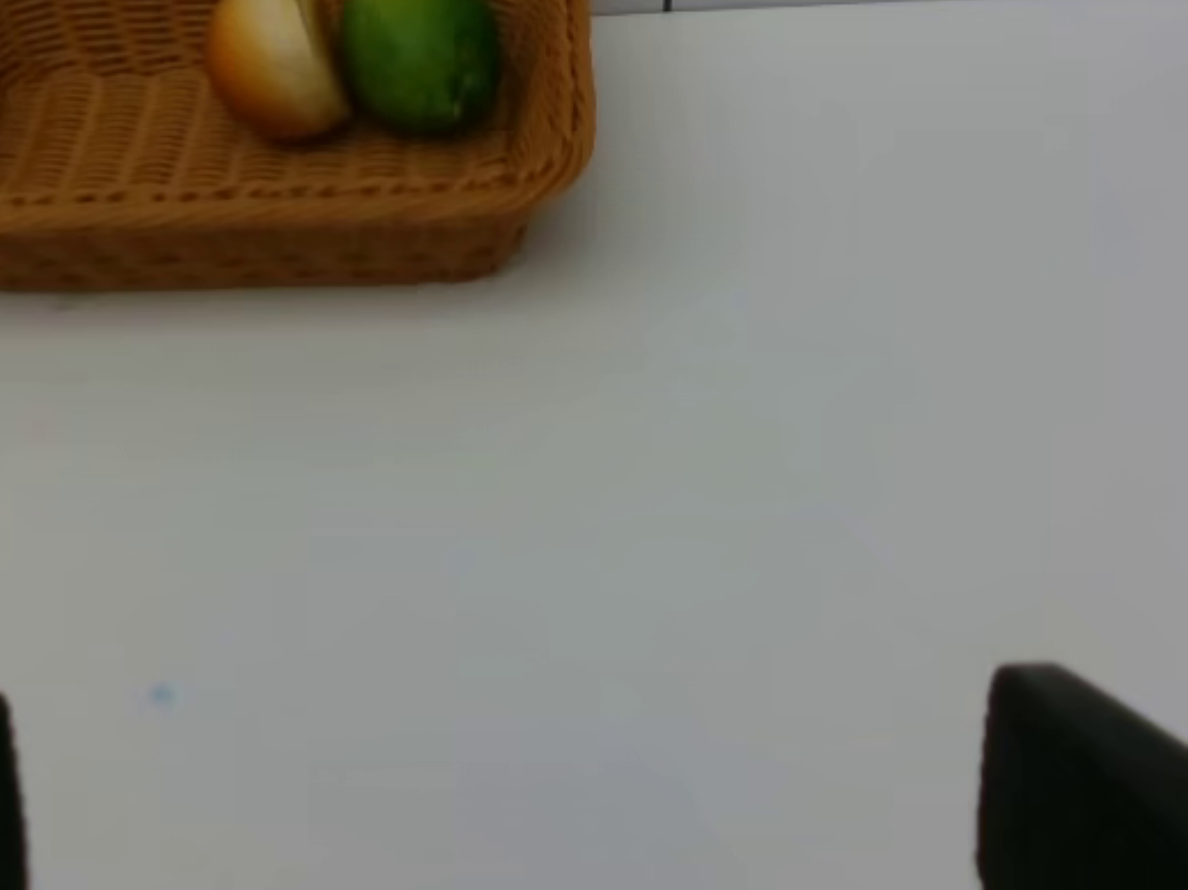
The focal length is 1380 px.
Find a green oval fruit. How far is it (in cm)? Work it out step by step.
Location: (420, 33)
Opposite edges: (342, 44), (498, 44)
Size in pixels = 498 - 342 = 156 px
Physical size ~ 6.3 cm
Depth = focal length * physical size / size in pixels = 1380 * 6.3 / 156 = 55.7 cm
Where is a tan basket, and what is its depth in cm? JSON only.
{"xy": [28, 129], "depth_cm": 60.9}
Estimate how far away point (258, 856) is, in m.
0.39
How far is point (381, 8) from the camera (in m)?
0.55
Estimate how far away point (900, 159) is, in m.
0.57
